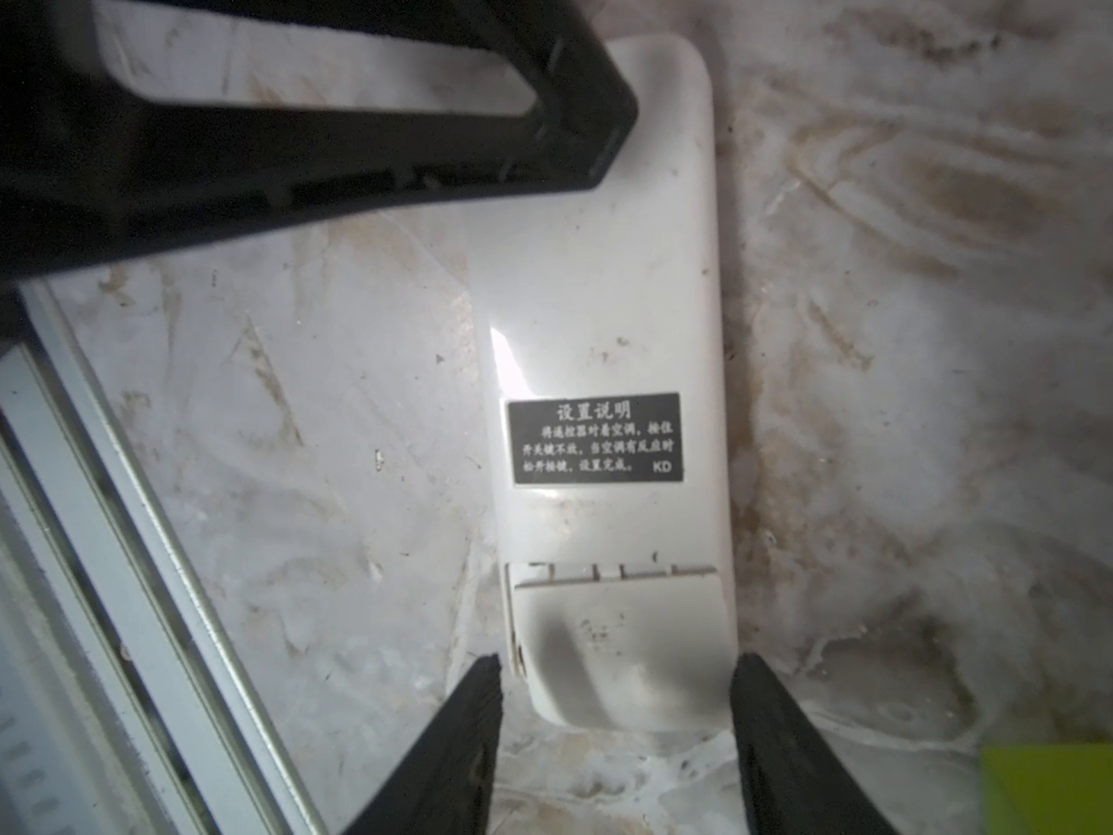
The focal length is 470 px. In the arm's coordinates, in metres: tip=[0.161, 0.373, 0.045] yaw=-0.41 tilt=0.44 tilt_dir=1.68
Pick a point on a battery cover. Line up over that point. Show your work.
Battery cover: pixel (619, 651)
Going straight down, the gripper lands at: (620, 656)
Error right in the image: about 0.000 m
Error up in the image: about 0.001 m
Image right, in the arm's axes = (cos(yaw), sin(yaw)) = (cos(-0.41), sin(-0.41)) = (0.917, -0.399)
Image up, in the arm's axes = (-sin(yaw), cos(yaw)) = (0.399, 0.917)
Move = error right * image right + error up * image up = 0.000 * (0.917, -0.399) + 0.001 * (0.399, 0.917) = (0.000, 0.001) m
Goal = tip + move = (0.161, 0.373) + (0.000, 0.001) = (0.161, 0.374) m
Distance to move = sqrt(0.000^2 + 0.001^2) = 0.001 m
Lined up before the move (within 0.02 m)? 0.001 < 0.02, so yes
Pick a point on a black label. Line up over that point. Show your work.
Black label: pixel (595, 439)
Going straight down, the gripper lands at: (620, 656)
Error right in the image: about -0.005 m
Error up in the image: about 0.045 m
Image right, in the arm's axes = (cos(yaw), sin(yaw)) = (cos(-0.41), sin(-0.41)) = (0.917, -0.399)
Image up, in the arm's axes = (-sin(yaw), cos(yaw)) = (0.399, 0.917)
Move = error right * image right + error up * image up = -0.005 * (0.917, -0.399) + 0.045 * (0.399, 0.917) = (0.013, 0.043) m
Goal = tip + move = (0.161, 0.373) + (0.013, 0.043) = (0.174, 0.416) m
Distance to move = sqrt(0.013^2 + 0.043^2) = 0.045 m
Lined up before the move (within 0.02 m)? 0.045 >= 0.02, so no
